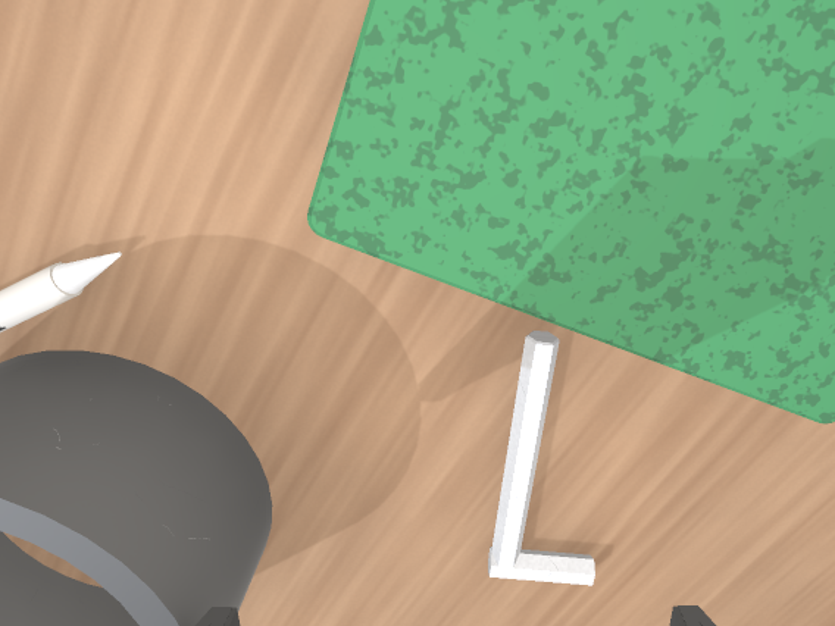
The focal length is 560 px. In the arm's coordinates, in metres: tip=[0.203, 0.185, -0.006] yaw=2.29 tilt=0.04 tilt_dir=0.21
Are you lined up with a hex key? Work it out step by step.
Hex key: at (522, 473)
Going straight down, the gripper lands at: (457, 475)
Error right in the picture ≈ 0.017 m
Error up in the picture ≈ 0.007 m
Picture right, in the arm's axes = (cos(yaw), sin(yaw)) = (cos(2.29), sin(2.29)) = (-0.659, 0.752)
Picture up, in the arm's axes = (-sin(yaw), cos(yaw)) = (-0.752, -0.659)
Move = error right * picture right + error up * picture up = 0.017 * (-0.659, 0.752) + 0.007 * (-0.752, -0.659) = (-0.016, 0.008) m
Goal = tip + move = (0.203, 0.185) + (-0.016, 0.008) = (0.187, 0.193) m
Length of the move = sqrt((-0.016)^2 + 0.008^2) = 0.018 m
Lined up (within 0.02 m)? 0.018 < 0.02, so yes
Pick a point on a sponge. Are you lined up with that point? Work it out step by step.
Sponge: at (653, 153)
Going straight down, the gripper lands at: (457, 475)
Error right in the picture ≈ 0.033 m
Error up in the picture ≈ 0.089 m
Picture right, in the arm's axes = (cos(yaw), sin(yaw)) = (cos(2.29), sin(2.29)) = (-0.659, 0.752)
Picture up, in the arm's axes = (-sin(yaw), cos(yaw)) = (-0.752, -0.659)
Move = error right * picture right + error up * picture up = 0.033 * (-0.659, 0.752) + 0.089 * (-0.752, -0.659) = (-0.089, -0.034) m
Goal = tip + move = (0.203, 0.185) + (-0.089, -0.034) = (0.114, 0.151) m
Length of the move = sqrt((-0.089)^2 + (-0.034)^2) = 0.095 m
Lined up (within 0.02 m)? 0.095 >= 0.02, so no
